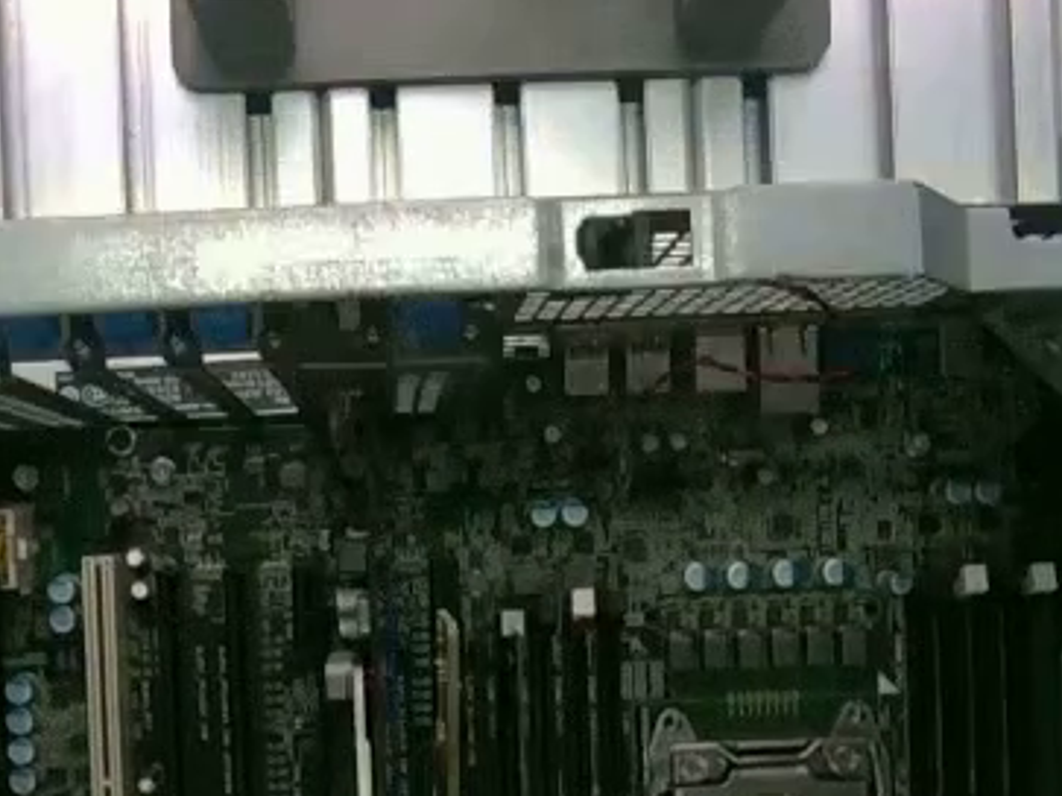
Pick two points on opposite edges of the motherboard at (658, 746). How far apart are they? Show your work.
Real span: about 31.4 cm
Endpoints: (8, 766), (1049, 735)
Apparent span = sqrt((1049 - 8)^2 + (766 - 735)^2) = 1041 px
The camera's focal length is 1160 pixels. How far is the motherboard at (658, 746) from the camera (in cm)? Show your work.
Depth = focal length * real span / apparent span = 1160 * 31.4 / 1041 = 35.0 cm
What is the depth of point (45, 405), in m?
0.29
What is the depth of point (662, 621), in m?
0.35
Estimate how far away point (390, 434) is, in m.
0.35
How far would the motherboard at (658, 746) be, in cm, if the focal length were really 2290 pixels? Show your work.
Depth = focal length * real span / apparent span = 2290 * 31.4 / 1041 = 69.1 cm
